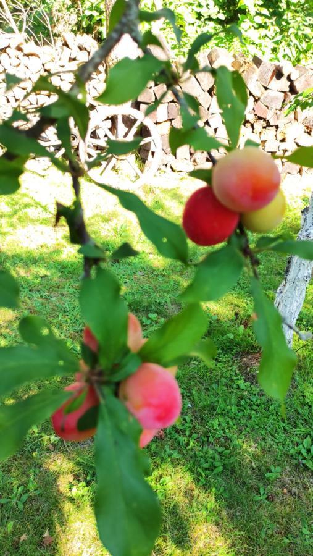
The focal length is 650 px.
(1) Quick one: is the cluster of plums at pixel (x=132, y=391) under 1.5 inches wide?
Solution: no
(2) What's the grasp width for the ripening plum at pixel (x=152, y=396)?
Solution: I'd say 1.4 inches.
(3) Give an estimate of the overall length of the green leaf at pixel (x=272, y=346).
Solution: It comes to about 2.8 inches.
